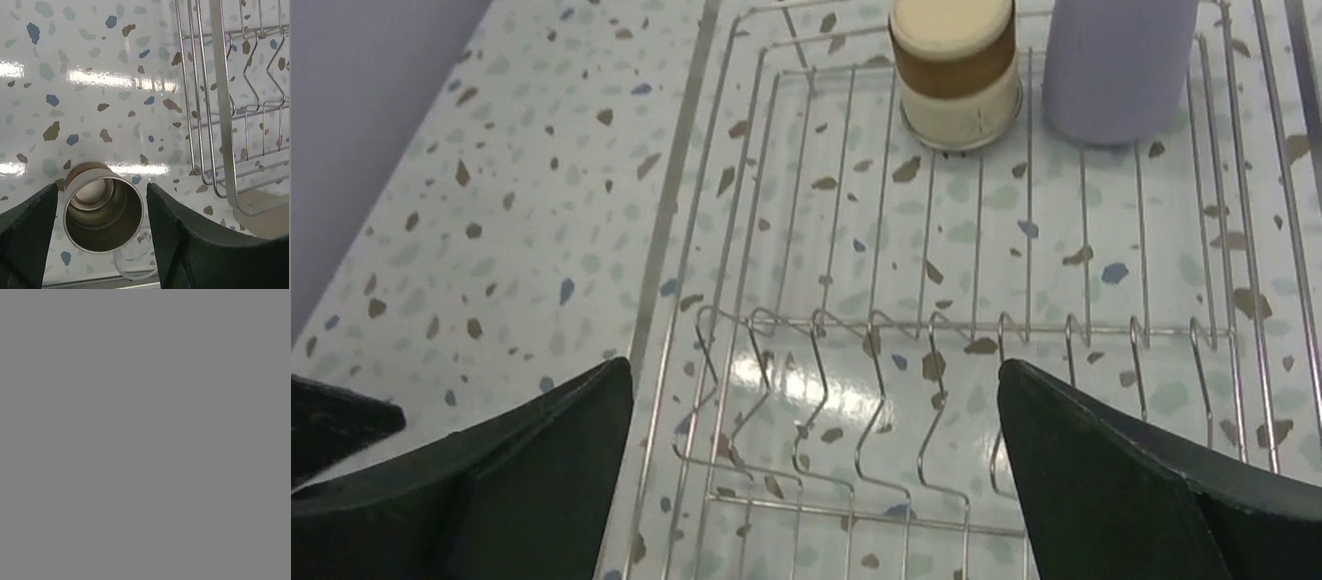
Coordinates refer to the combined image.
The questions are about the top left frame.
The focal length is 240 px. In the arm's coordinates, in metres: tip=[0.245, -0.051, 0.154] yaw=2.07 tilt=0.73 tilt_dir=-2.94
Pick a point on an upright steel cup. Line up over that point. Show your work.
Upright steel cup: at (103, 215)
Going straight down, the gripper lands at: (77, 149)
Error right in the picture ~ 0.027 m
Error up in the picture ~ -0.081 m
Picture right, in the arm's axes = (cos(yaw), sin(yaw)) = (cos(2.07), sin(2.07)) = (-0.479, 0.878)
Picture up, in the arm's axes = (-sin(yaw), cos(yaw)) = (-0.878, -0.479)
Move = error right * picture right + error up * picture up = 0.027 * (-0.479, 0.878) + (-0.081) * (-0.878, -0.479) = (0.058, 0.063) m
New position = tip + move = (0.245, -0.051) + (0.058, 0.063) = (0.303, 0.012) m
Length of the move = sqrt(0.058**2 + 0.063**2) = 0.086 m
Lined up already (within 0.02 m)? 0.086 >= 0.02, so no
